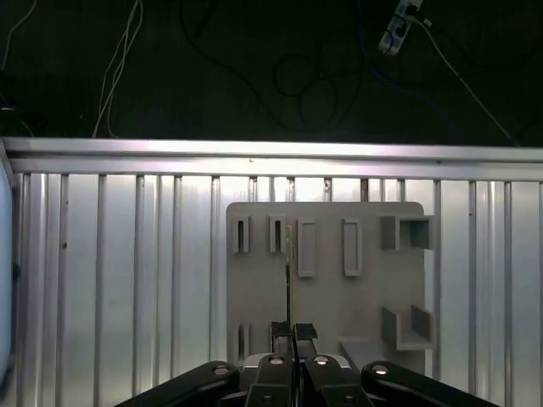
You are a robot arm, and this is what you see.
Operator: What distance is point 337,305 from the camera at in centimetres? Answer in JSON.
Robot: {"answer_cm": 35}
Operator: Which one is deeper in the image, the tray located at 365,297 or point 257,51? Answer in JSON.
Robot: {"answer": "point 257,51"}
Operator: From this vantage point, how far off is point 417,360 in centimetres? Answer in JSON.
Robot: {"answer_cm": 35}
